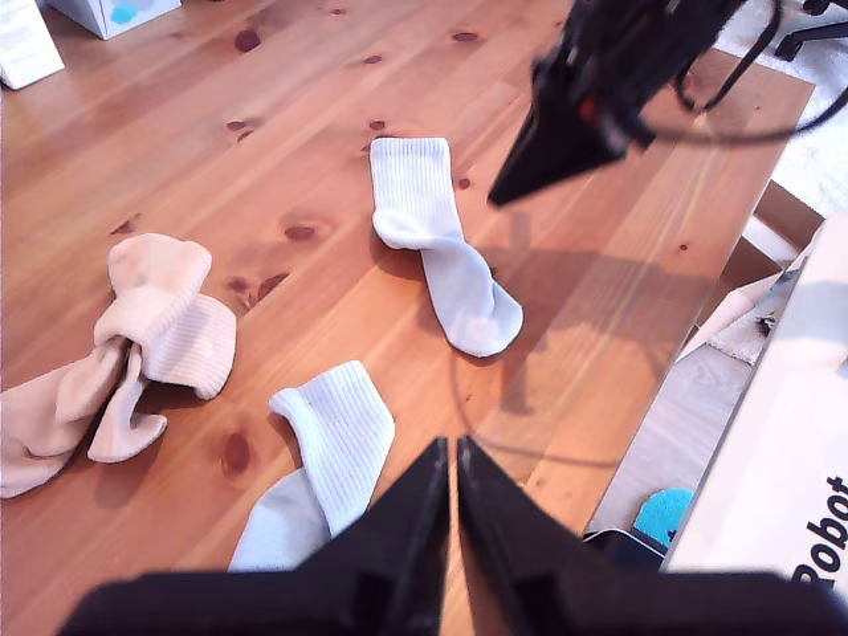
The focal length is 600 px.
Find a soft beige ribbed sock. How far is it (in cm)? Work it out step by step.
Location: (163, 331)
Edges: (42, 483), (210, 261)
Span in the image = √((210 - 42)² + (483 - 261)²) = 278 px
Physical span ≈ 16.1 cm
Depth = focal length × physical span / span in the image = 600 × 16.1 / 278 = 34.7 cm
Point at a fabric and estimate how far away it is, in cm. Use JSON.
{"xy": [416, 217], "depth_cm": 48.0}
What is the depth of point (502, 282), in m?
0.460
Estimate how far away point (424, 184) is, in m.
0.498
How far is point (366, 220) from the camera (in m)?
0.491
